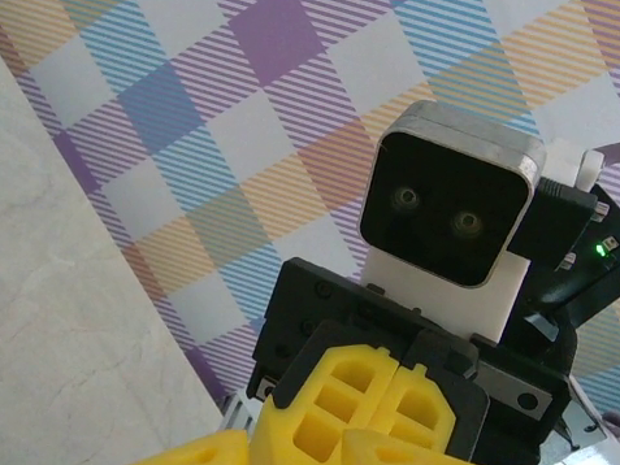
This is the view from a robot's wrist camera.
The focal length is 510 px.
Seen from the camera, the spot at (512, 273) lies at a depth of 160mm.
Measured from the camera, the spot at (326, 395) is 134mm away.
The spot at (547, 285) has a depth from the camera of 215mm.
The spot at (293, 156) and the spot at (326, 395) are 548mm apart.
